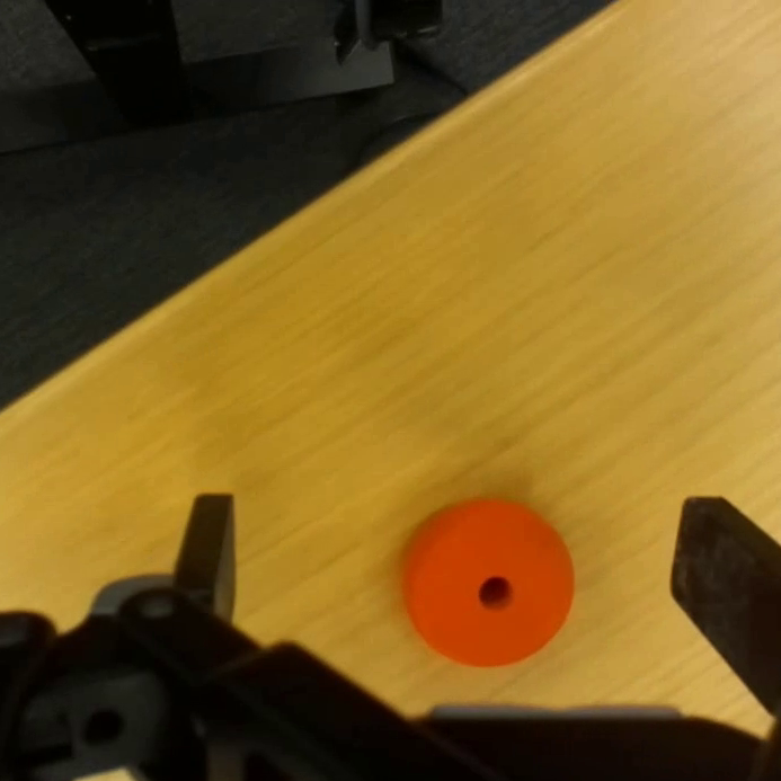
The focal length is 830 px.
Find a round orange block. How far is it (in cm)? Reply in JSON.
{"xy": [486, 565], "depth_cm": 17.9}
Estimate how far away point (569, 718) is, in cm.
9.6
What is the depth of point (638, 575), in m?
0.192
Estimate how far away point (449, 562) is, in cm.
17.9
